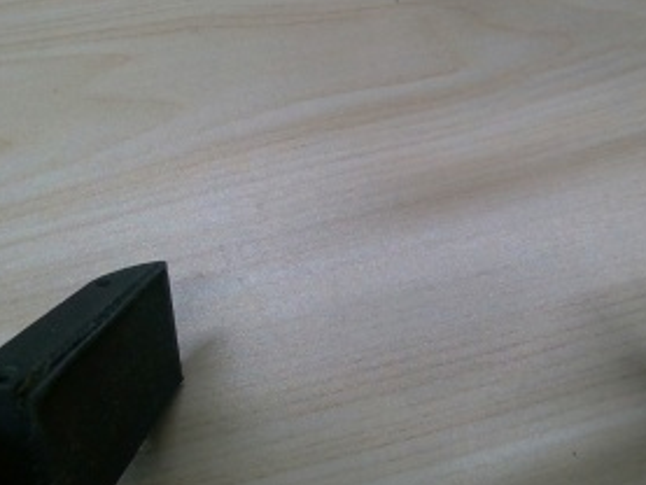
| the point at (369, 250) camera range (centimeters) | 11.0 |
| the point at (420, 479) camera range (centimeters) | 8.8 |
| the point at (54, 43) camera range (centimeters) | 14.8 |
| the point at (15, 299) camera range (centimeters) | 11.2 |
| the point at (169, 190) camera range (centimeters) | 12.1 |
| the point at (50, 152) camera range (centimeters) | 13.0 |
